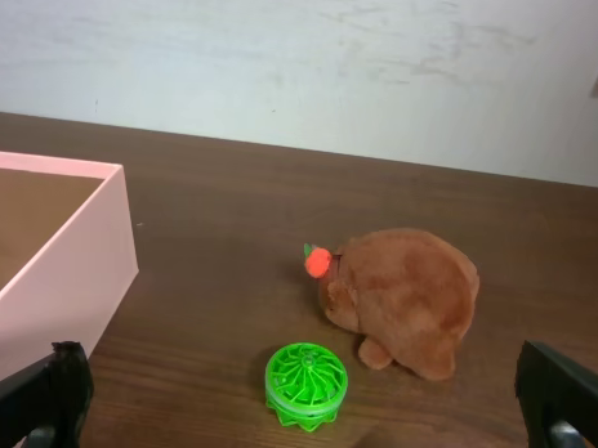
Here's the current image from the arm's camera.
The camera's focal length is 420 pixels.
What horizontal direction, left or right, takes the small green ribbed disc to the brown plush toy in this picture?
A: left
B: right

B

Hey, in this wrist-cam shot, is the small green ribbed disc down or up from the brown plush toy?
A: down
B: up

A

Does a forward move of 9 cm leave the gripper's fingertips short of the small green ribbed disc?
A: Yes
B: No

A

